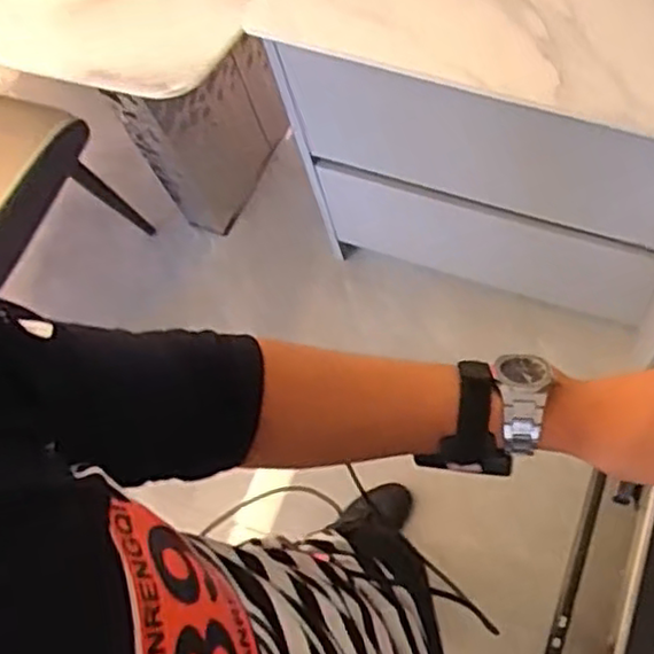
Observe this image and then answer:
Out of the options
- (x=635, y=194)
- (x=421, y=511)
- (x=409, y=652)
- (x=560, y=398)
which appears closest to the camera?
(x=560, y=398)

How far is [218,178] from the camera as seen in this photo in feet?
6.169

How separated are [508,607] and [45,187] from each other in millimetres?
1336

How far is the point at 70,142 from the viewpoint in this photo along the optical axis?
1521 mm

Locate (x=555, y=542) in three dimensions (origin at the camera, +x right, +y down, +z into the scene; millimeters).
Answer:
(532, 497, 1720)

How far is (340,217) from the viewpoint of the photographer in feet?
5.732

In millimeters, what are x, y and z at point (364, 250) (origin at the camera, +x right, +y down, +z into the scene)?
(98, -183, 1837)

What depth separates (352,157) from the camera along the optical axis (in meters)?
1.449

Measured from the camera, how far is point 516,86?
1026mm

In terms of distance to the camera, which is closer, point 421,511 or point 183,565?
point 183,565

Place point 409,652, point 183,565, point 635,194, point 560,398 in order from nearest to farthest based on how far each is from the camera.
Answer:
point 183,565
point 560,398
point 409,652
point 635,194

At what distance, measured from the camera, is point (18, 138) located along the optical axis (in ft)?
5.075

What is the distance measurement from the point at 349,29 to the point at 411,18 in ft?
0.316

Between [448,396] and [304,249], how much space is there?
153.2cm

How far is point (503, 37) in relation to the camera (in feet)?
3.553

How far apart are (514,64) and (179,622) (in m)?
0.961

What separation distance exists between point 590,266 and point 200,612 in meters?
1.365

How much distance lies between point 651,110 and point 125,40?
746 mm

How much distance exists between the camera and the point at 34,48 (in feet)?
3.793

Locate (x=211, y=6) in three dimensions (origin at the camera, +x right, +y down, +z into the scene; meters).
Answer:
(-0.164, -0.477, 1.168)

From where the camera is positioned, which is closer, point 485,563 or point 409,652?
point 409,652

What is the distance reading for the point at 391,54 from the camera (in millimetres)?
1098

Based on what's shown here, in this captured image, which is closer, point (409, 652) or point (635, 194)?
point (409, 652)
